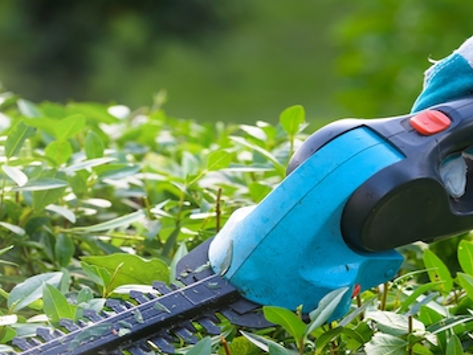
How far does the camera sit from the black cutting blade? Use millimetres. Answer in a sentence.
The distance between the camera and the black cutting blade comes out to 916 millimetres.
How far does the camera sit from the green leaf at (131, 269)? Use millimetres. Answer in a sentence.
The distance between the lens and the green leaf at (131, 269) is 999 millimetres.
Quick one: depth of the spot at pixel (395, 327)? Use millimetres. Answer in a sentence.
From where the picture was taken, the spot at pixel (395, 327) is about 938 millimetres away.
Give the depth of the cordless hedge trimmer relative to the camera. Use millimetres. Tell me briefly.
The depth of the cordless hedge trimmer is 961 millimetres.
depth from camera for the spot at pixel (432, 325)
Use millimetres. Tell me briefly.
The spot at pixel (432, 325) sits 953 millimetres from the camera.
